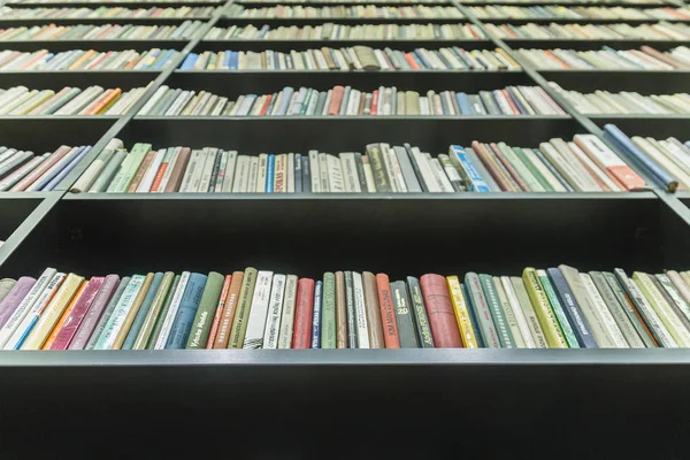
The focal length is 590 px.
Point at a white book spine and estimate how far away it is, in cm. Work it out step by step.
Pixel: (360, 312)
Edges: (355, 271), (363, 347)
Span in the image = √((363 - 355)² + (347 - 271)²) = 76 px
Physical span ≈ 15.5 cm
Depth = focal length × physical span / span in the image = 590 × 15.5 / 76 = 120.3 cm
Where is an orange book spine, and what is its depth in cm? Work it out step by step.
Pixel: (229, 312)
Edges: (219, 347), (239, 271)
Span in the image = √((239 - 219)² + (347 - 271)²) = 79 px
Physical span ≈ 15.8 cm
Depth = focal length × physical span / span in the image = 590 × 15.8 / 79 = 118.0 cm
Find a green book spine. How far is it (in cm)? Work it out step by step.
Pixel: (243, 308)
Edges: (234, 347), (252, 267)
Span in the image = √((252 - 234)² + (347 - 267)²) = 82 px
Physical span ≈ 16.9 cm
Depth = focal length × physical span / span in the image = 590 × 16.9 / 82 = 121.6 cm
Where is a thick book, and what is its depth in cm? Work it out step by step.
Pixel: (205, 311)
Edges: (194, 347), (217, 273)
Span in the image = √((217 - 194)² + (347 - 273)²) = 77 px
Physical span ≈ 15.9 cm
Depth = focal length × physical span / span in the image = 590 × 15.9 / 77 = 121.8 cm
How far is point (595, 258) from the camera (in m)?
1.502
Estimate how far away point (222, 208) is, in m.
1.398
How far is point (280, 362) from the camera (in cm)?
97.7
